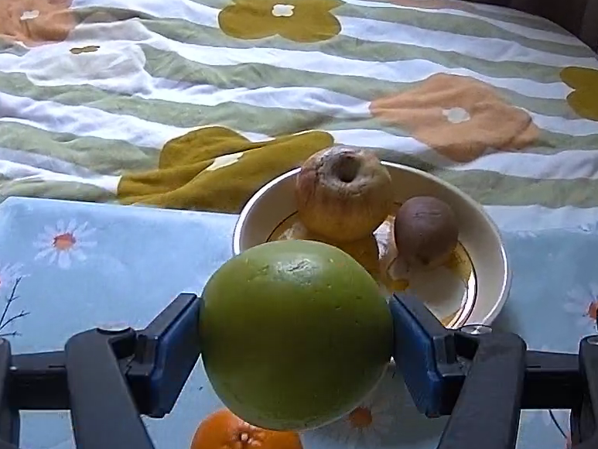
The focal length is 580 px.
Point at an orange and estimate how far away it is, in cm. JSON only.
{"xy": [230, 440], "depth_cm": 26.7}
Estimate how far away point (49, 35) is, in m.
1.14
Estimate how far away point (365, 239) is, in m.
0.43
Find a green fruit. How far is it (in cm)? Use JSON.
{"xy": [295, 324], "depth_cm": 12.5}
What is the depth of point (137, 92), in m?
0.98
